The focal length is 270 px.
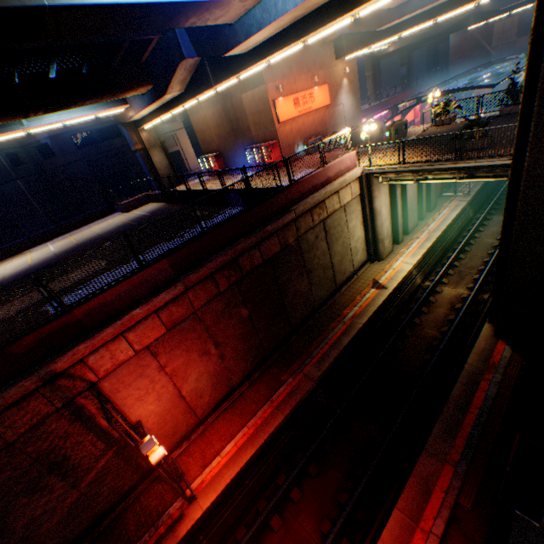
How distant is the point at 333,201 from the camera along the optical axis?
1458 cm

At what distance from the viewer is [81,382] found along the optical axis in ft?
26.8

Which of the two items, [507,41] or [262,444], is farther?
[507,41]

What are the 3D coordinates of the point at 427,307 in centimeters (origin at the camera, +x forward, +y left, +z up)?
(1535, -876, -199)

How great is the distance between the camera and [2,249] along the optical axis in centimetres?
2234

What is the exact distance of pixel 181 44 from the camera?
46.7 feet

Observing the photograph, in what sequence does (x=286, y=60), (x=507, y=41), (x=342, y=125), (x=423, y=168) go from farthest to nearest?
(x=507, y=41)
(x=342, y=125)
(x=286, y=60)
(x=423, y=168)

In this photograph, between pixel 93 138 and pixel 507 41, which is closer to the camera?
pixel 93 138

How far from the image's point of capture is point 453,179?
14406 mm

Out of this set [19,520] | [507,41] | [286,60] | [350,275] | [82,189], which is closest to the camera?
[19,520]

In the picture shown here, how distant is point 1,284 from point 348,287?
68.6ft

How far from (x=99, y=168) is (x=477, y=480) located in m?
43.4

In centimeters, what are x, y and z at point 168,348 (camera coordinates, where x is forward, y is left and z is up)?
(991, 376, -280)

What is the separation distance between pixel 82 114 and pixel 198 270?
63.1 ft

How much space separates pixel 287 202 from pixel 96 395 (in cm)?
1032

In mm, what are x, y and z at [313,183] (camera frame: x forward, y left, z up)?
(13531, -2051, 4419)

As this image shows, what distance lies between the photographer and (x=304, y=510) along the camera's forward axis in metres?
9.27

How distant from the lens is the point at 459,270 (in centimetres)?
1714

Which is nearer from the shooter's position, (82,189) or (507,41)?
(82,189)

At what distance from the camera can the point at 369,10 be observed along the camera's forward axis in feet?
31.4

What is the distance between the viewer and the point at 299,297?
14367mm

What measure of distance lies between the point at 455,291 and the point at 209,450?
49.8 feet

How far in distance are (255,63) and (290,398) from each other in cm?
1583
